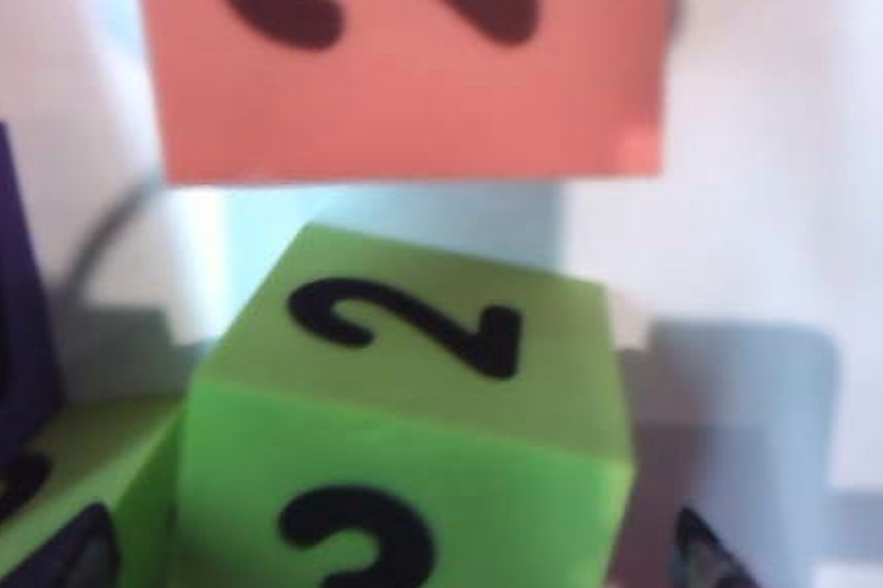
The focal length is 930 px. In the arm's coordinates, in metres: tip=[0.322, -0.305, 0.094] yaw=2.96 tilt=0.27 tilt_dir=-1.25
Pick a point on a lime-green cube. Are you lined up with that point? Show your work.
Lime-green cube: pixel (400, 464)
Spot straight below the gripper: (405, 493)
Error right in the image: about 0.000 m
Error up in the image: about 0.004 m
Image right, in the arm's axes = (cos(yaw), sin(yaw)) = (cos(2.96), sin(2.96)) = (-0.984, 0.181)
Image up, in the arm's axes = (-sin(yaw), cos(yaw)) = (-0.181, -0.984)
Move = error right * image right + error up * image up = 0.000 * (-0.984, 0.181) + 0.004 * (-0.181, -0.984) = (-0.001, -0.004) m
New position = tip + move = (0.322, -0.305) + (-0.001, -0.004) = (0.321, -0.309) m
Length of the move = sqrt((-0.001)^2 + (-0.004)^2) = 0.004 m
Lined up (within 0.02 m)? 0.004 < 0.02, so yes
